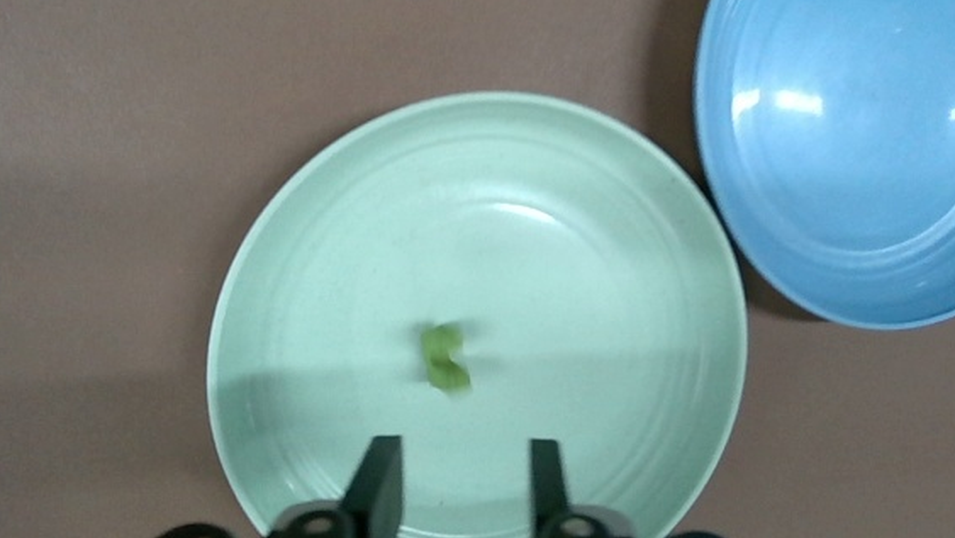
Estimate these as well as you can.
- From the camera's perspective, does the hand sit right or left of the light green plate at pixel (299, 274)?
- right
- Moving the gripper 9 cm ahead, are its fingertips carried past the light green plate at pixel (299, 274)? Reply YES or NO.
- YES
